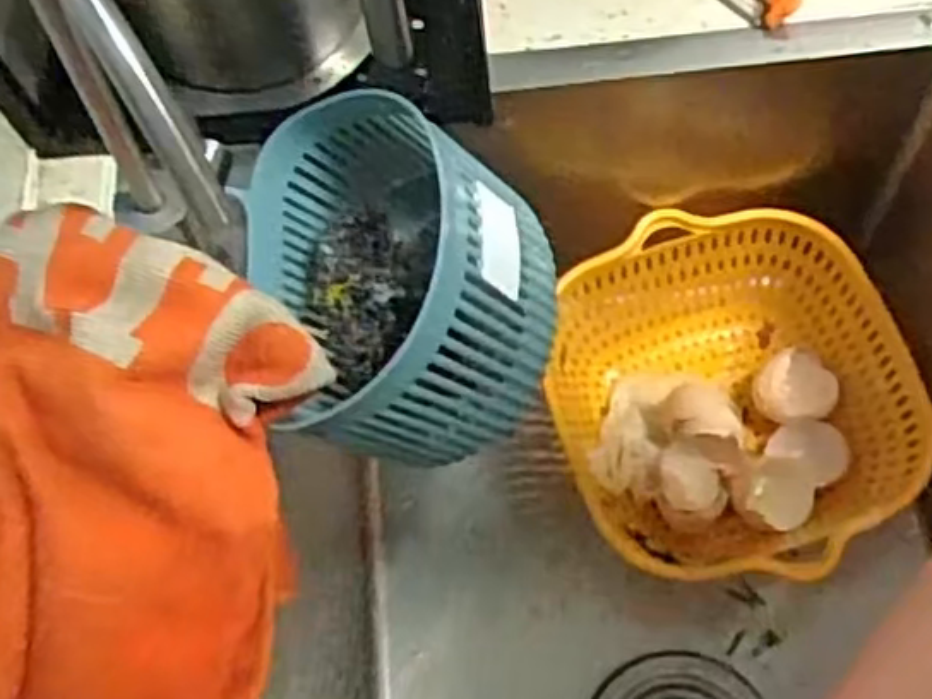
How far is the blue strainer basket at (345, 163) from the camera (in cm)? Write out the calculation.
Endpoints: (398, 94), (398, 456)
Physical size ~ 17.0 cm
Size in pixels = 456 - 94 = 362 px
Focal length ~ 1110 px
Depth = focal length * physical size / size in pixels = 1110 * 17.0 / 362 = 52.1 cm
